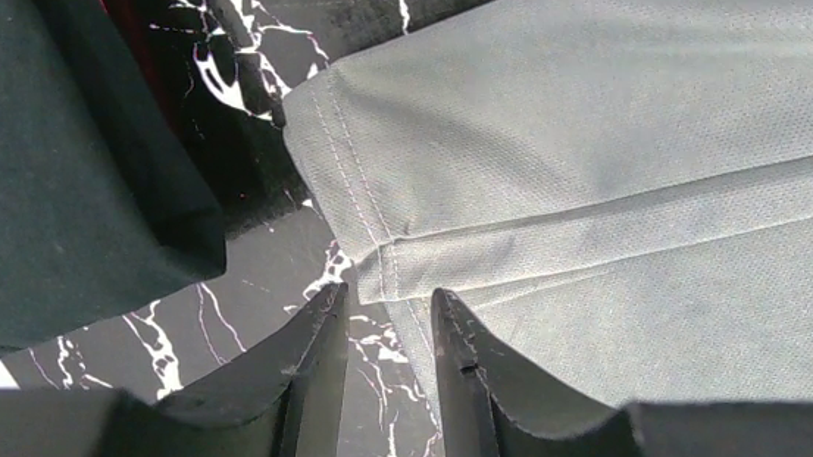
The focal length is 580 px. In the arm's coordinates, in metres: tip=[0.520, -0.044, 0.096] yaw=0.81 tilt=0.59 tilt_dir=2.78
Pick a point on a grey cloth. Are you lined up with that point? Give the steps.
Grey cloth: pixel (616, 155)
Where the gripper would land: (437, 224)
Offset right in the image ≈ 0.059 m
Offset up in the image ≈ 0.029 m
Image right, in the arm's axes = (cos(yaw), sin(yaw)) = (cos(0.81), sin(0.81)) = (0.689, 0.724)
Image up, in the arm's axes = (-sin(yaw), cos(yaw)) = (-0.724, 0.689)
Move = offset right · image right + offset up · image up = 0.059 · (0.689, 0.724) + 0.029 · (-0.724, 0.689) = (0.020, 0.063) m
New position = tip + move = (0.520, -0.044) + (0.020, 0.063) = (0.540, 0.019) m
Length of the move = √(0.020² + 0.063²) = 0.066 m
Lined up (within 0.02 m)? 0.066 ≥ 0.02, so no
